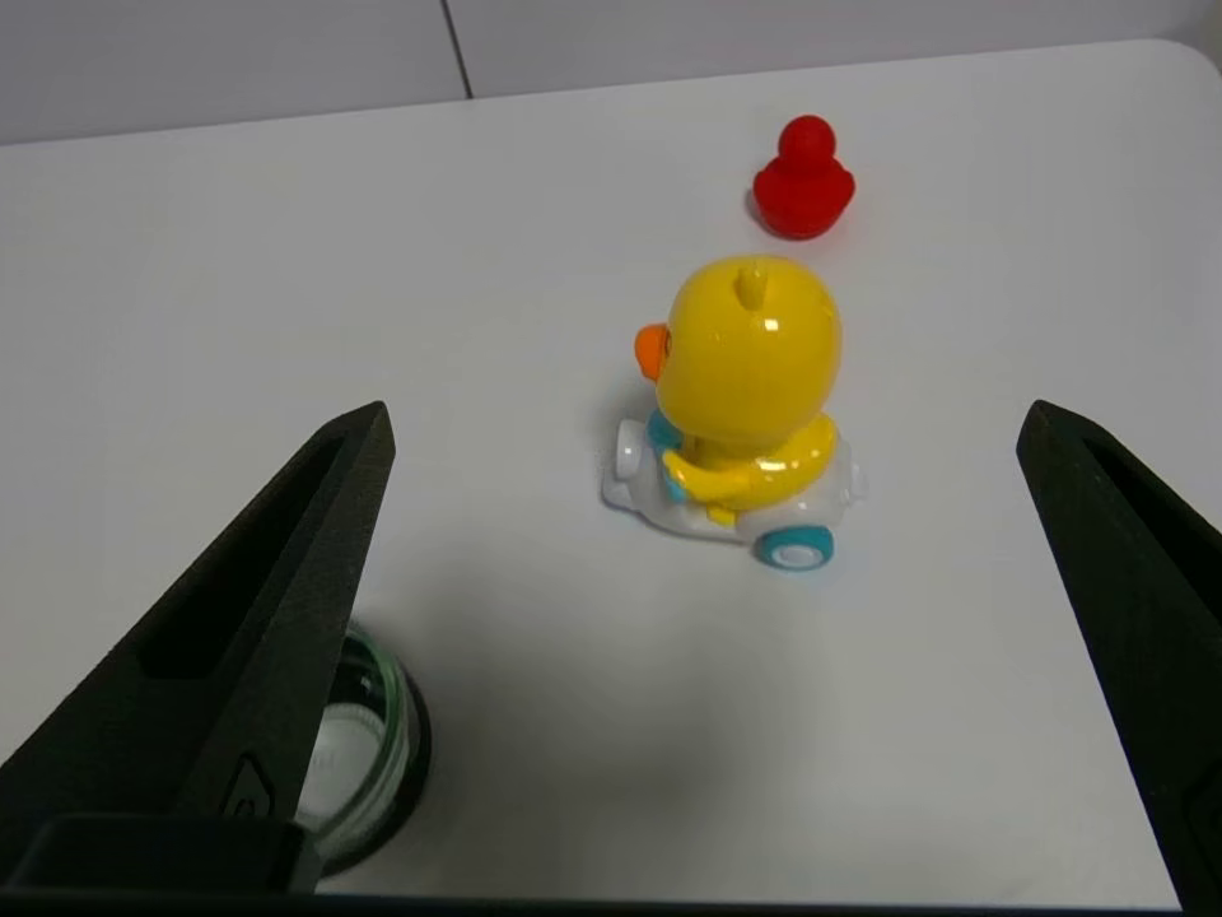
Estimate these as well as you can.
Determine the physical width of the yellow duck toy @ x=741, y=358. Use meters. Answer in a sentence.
The yellow duck toy @ x=741, y=358 is roughly 0.052 m across.
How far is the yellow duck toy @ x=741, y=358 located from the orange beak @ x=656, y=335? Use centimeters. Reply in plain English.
Straight-line distance, the yellow duck toy @ x=741, y=358 to the orange beak @ x=656, y=335: 3.9 cm.
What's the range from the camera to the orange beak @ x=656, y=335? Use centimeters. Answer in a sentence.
The orange beak @ x=656, y=335 has a depth from the camera of 24.6 cm.
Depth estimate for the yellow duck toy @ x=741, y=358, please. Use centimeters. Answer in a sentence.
Along the camera's viewing axis, the yellow duck toy @ x=741, y=358 is 21.5 cm out.
